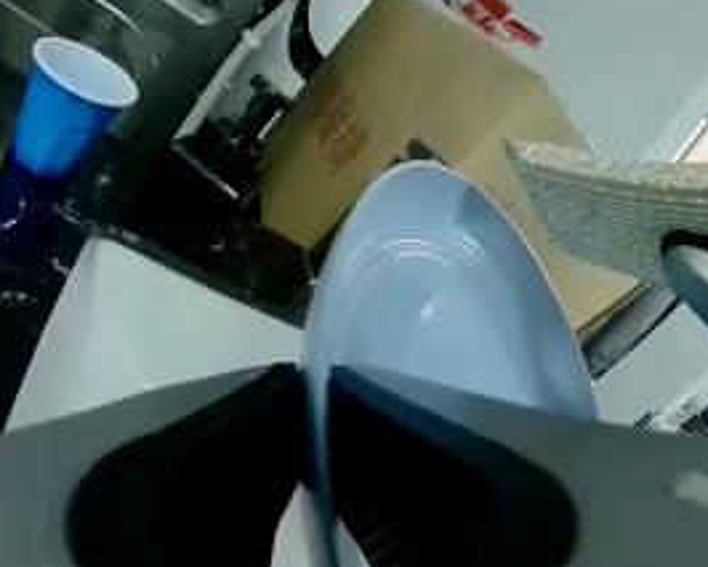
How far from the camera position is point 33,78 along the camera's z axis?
0.559 ft

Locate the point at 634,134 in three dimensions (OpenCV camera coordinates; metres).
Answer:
(0.653, -0.300, 0.796)

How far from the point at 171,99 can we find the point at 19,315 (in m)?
0.463

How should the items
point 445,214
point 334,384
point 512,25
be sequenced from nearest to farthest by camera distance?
point 334,384, point 445,214, point 512,25

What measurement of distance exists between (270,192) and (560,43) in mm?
997

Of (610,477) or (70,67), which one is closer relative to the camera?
(610,477)

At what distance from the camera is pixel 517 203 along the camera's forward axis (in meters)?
0.454

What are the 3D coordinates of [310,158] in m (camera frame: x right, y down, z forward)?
(-0.068, -0.199, 0.618)

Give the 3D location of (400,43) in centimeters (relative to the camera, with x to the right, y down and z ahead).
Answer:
(7.8, -34.9, 52.6)

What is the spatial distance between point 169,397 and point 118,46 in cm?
56.6

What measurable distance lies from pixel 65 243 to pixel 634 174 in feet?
0.936

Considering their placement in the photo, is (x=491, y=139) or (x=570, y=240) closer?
(x=570, y=240)

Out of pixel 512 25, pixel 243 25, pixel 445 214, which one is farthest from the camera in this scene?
pixel 512 25

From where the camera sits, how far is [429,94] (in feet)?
1.469

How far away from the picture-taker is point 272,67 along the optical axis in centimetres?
109.3

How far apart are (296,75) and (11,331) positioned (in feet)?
3.636

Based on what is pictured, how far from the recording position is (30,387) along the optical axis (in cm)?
16.8

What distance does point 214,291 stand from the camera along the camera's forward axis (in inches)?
12.13

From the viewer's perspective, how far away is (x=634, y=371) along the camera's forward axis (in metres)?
1.446

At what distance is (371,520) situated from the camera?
0.328ft

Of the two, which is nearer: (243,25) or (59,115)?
(59,115)

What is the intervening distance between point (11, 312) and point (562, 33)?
4.584ft

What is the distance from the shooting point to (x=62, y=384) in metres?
0.187
